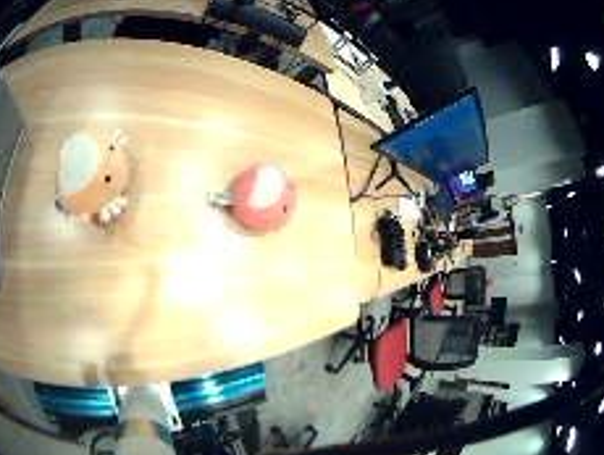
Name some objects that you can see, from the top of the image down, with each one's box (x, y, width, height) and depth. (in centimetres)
- red office chair: [428, 276, 18, 40], 167.4 cm
- red office chair: [370, 318, 40, 71], 105.1 cm

